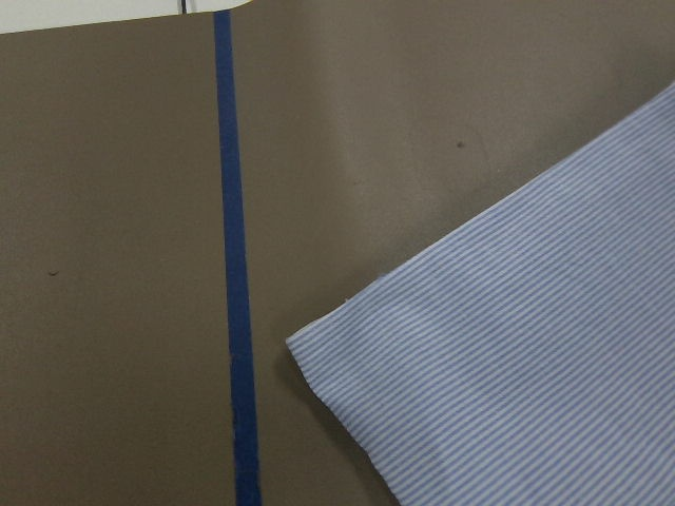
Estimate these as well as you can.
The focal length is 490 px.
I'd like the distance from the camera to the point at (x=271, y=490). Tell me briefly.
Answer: The depth of the point at (x=271, y=490) is 19.2 centimeters.
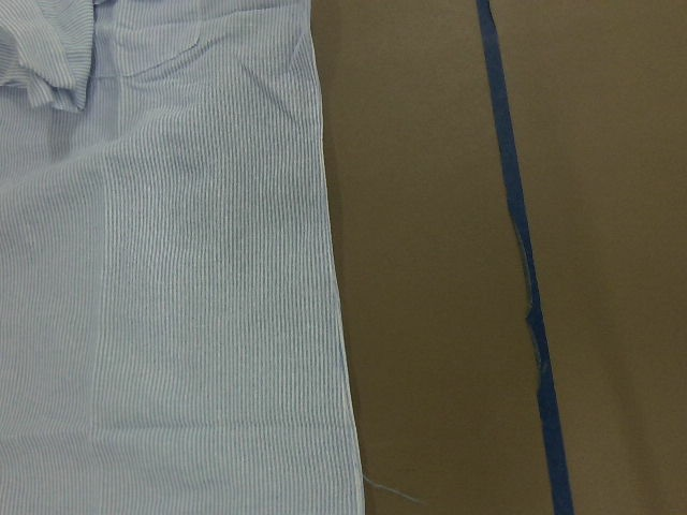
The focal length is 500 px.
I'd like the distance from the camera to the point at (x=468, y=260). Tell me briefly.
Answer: The depth of the point at (x=468, y=260) is 29.1 centimeters.
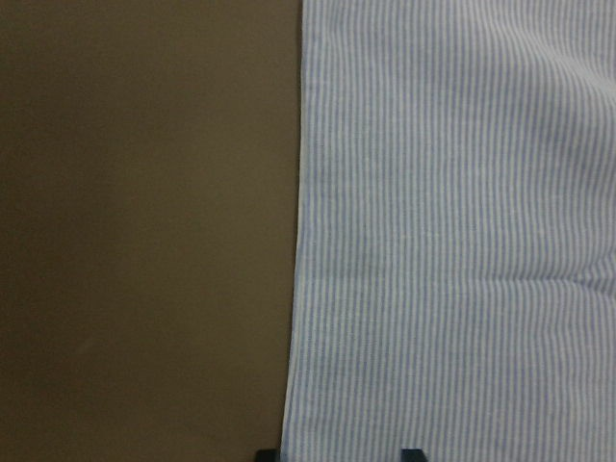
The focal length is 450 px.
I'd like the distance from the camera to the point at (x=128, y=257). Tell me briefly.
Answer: The depth of the point at (x=128, y=257) is 15.8 centimeters.
